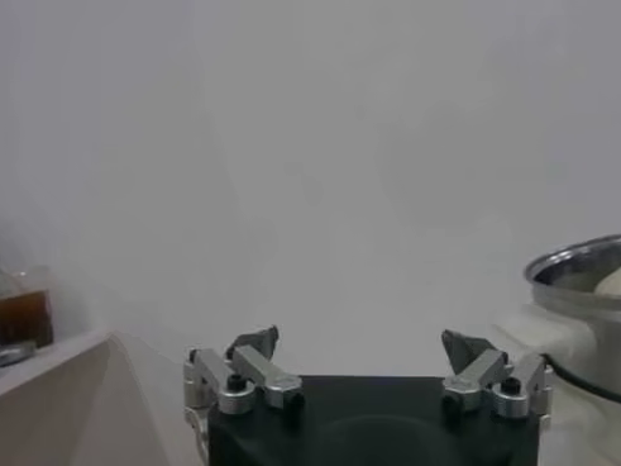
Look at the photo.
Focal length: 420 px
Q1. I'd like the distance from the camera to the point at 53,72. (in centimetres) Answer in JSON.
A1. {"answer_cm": 69.3}

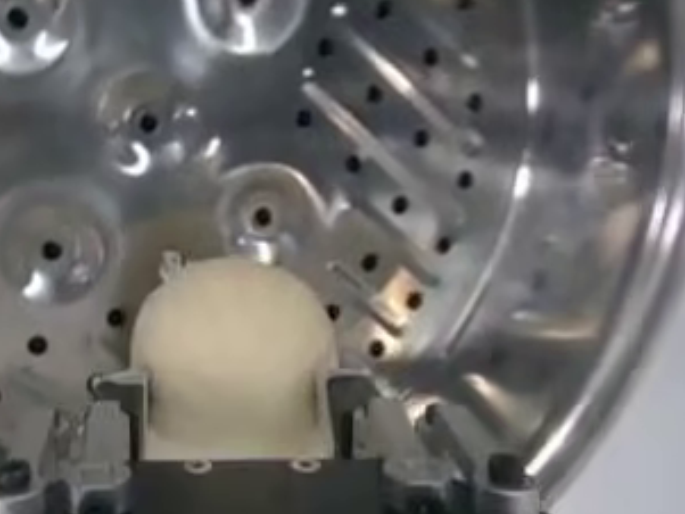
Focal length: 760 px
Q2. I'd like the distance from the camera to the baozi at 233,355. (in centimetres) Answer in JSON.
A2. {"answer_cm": 22.8}

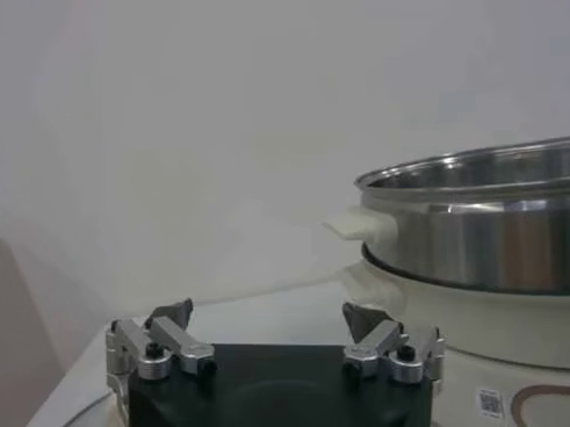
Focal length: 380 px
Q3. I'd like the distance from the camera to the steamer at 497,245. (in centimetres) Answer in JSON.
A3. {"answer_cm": 27.1}

